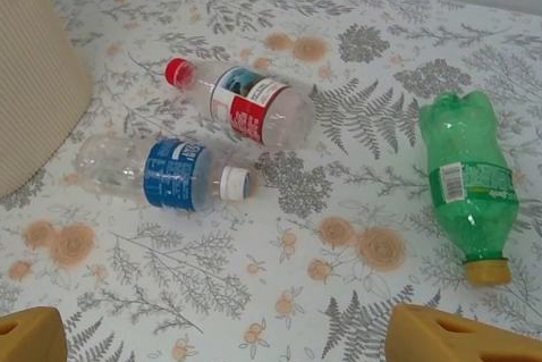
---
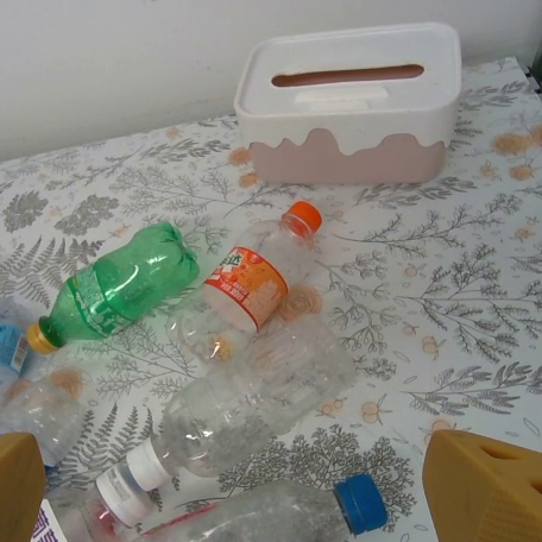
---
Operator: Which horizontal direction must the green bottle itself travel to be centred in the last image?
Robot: right
